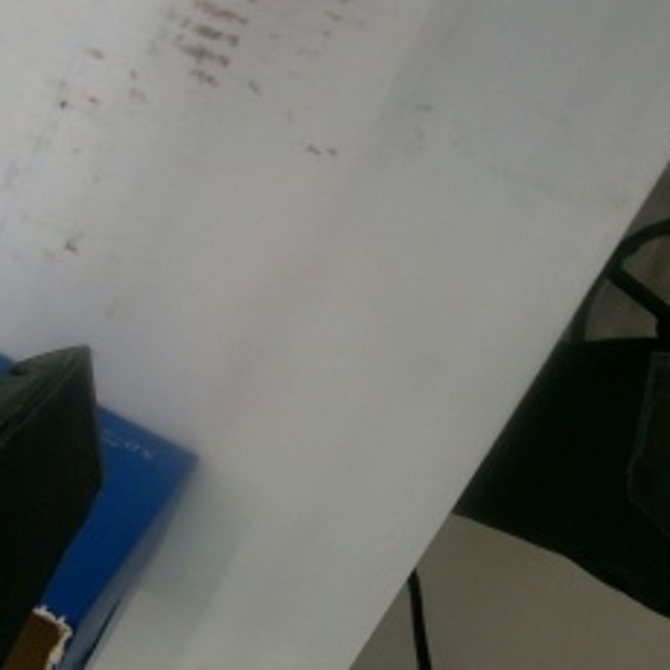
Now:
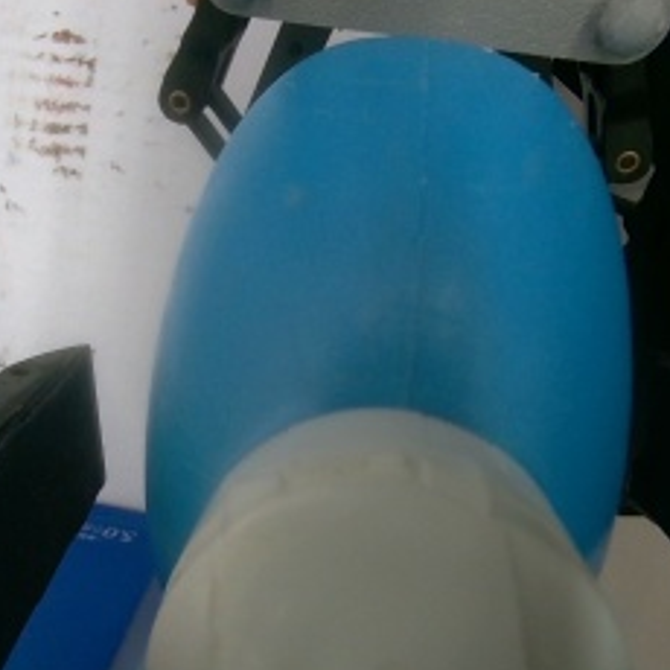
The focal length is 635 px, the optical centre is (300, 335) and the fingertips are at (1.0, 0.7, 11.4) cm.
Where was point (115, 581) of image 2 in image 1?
[135, 487]
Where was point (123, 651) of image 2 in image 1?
[132, 555]
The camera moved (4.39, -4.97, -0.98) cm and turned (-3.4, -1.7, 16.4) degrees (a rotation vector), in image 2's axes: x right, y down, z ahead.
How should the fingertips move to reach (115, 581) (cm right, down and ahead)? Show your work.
Same point in image 1: (135, 487)
Lens distortion: small
Without the rotation = (135, 487) rotated by (3.4, 1.7, -16.4) degrees = (200, 484)
Parallax in y = 484 - 581 = -97 px
Pixels from centre = 484 - 335 = 149 px
Depth = (focal length * move down - pixels from centre * move ahead) / parallax = (635 * (-4.97) - 149 * (-0.98)) / (-97) = (-3155.95 - (-146.02)) / (-97) = -3009.93 / (-97) = 31.0 cm
Right of the camera = (x - centre x) * depth / focal length = (115 - 300) * 31.0 / 635 = -9.0 cm
Down from the camera = (y - centre y) * depth / focal length = (581 - 335) * 31.0 / 635 = 12.0 cm
Offset = (right, down, depth) - fingertips = (-9.0, 12.0, 31.0) - (1.0, 0.7, 11.4) = (-10.0, 11.3, 19.6) cm
Between the fingers? no
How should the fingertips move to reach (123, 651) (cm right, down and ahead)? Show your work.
Same point in image 1: (132, 555)
Lens distortion: small
Without the rotation = (132, 555) rotated by (3.4, 1.7, -16.4) degrees = (217, 547)
Parallax in y = 547 - 651 = -104 px
Pixels from centre = 547 - 335 = 212 px
Depth = (focal length * move down - pixels from centre * move ahead) / parallax = (635 * (-4.97) - 212 * (-0.98)) / (-104) = (-3155.95 - (-207.76)) / (-104) = -2948.19 / (-104) = 28.3 cm
Right of the camera = (x - centre x) * depth / focal length = (123 - 300) * 28.3 / 635 = -7.9 cm
Down from the camera = (y - centre y) * depth / focal length = (651 - 335) * 28.3 / 635 = 14.1 cm
Offset = (right, down, depth) - fingertips = (-7.9, 14.1, 28.3) - (1.0, 0.7, 11.4) = (-8.9, 13.4, 16.9) cm
Between the fingers? no
